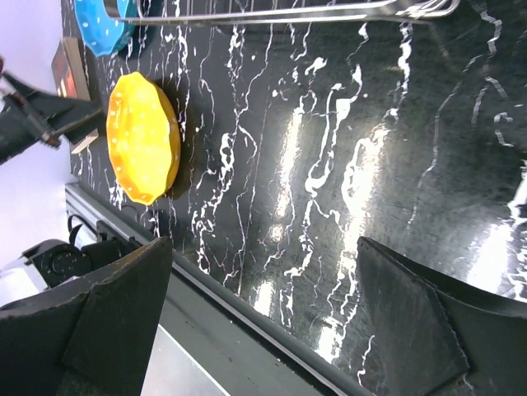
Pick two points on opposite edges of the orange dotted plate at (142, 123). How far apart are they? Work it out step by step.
Actual size ≈ 19.0 cm
Opposite edges: (137, 71), (150, 204)
Apparent size = √((150 − 137)² + (204 − 71)²) = 134 px
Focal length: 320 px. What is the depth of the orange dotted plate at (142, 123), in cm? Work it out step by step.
Distance = focal length × actual size / apparent size = 320 × 19.0 / 134 = 45.4 cm
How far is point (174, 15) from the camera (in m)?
0.42
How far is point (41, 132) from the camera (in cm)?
44.9
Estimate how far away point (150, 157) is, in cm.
49.7
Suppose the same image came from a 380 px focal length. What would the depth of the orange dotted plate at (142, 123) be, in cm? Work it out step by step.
Distance = focal length × actual size / apparent size = 380 × 19.0 / 134 = 53.9 cm
